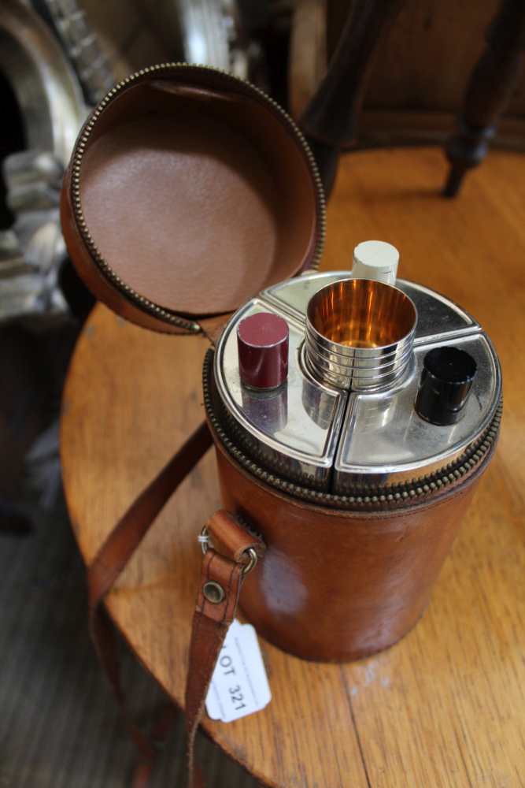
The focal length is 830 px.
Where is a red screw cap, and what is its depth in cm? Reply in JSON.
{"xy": [263, 351], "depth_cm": 27.7}
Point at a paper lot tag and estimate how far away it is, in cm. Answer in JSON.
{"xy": [238, 677], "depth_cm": 35.5}
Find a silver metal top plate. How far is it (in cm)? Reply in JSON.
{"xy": [352, 420], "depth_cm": 27.8}
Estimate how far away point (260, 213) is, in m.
0.405
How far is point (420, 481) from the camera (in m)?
0.271
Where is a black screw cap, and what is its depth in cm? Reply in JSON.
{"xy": [445, 384], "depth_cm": 26.7}
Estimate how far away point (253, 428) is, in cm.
27.8
